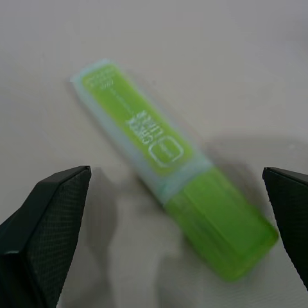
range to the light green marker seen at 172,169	3.8 in.
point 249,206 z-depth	3.6 in.
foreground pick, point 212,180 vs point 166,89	Point 212,180.
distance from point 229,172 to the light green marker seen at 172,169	1.1 in.
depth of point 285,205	3.3 in.
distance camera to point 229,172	4.3 in.
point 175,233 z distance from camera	3.9 in.
